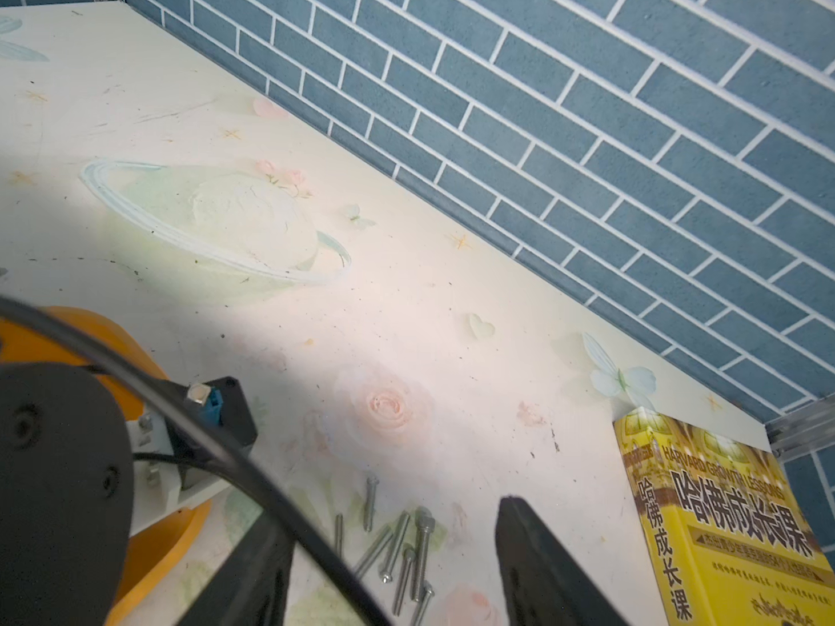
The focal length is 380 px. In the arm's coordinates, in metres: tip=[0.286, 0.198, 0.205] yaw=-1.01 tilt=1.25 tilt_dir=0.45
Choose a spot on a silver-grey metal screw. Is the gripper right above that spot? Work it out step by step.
Silver-grey metal screw: at (404, 517)
Where the gripper would land: (284, 620)
Gap right in the image ~ 0.078 m
Gap up in the image ~ 0.061 m
Image right, in the arm's axes = (cos(yaw), sin(yaw)) = (cos(-1.01), sin(-1.01)) = (0.532, -0.847)
Image up, in the arm's axes = (-sin(yaw), cos(yaw)) = (0.847, 0.532)
Move = gap right * image right + gap up * image up = 0.078 * (0.532, -0.847) + 0.061 * (0.847, 0.532) = (0.093, -0.034) m
New position = tip + move = (0.286, 0.198) + (0.093, -0.034) = (0.379, 0.164) m
Distance to move = sqrt(0.093**2 + (-0.034)**2) = 0.099 m
Lined up (within 0.02 m)? 0.099 >= 0.02, so no
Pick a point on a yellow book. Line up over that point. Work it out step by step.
Yellow book: at (743, 570)
Where the gripper would land: (284, 620)
Gap right in the image ~ 0.365 m
Gap up in the image ~ 0.041 m
Image right, in the arm's axes = (cos(yaw), sin(yaw)) = (cos(-1.01), sin(-1.01)) = (0.532, -0.847)
Image up, in the arm's axes = (-sin(yaw), cos(yaw)) = (0.847, 0.532)
Move = gap right * image right + gap up * image up = 0.365 * (0.532, -0.847) + 0.041 * (0.847, 0.532) = (0.229, -0.287) m
New position = tip + move = (0.286, 0.198) + (0.229, -0.287) = (0.515, -0.089) m
Distance to move = sqrt(0.229**2 + (-0.287)**2) = 0.367 m
Lined up already (within 0.02 m)? 0.367 >= 0.02, so no
